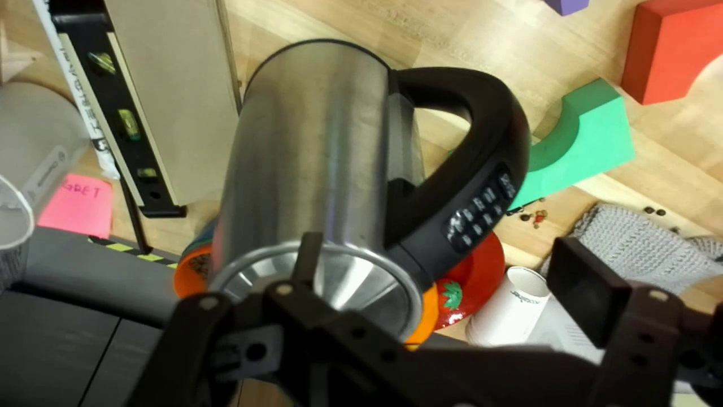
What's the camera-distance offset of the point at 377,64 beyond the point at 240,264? Approx. 12.2 cm.
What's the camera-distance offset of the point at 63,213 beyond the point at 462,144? Approx. 22.7 cm.
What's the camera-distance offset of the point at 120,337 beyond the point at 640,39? Approx. 192.0 cm.
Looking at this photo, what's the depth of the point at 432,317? Approx. 45.9 cm.
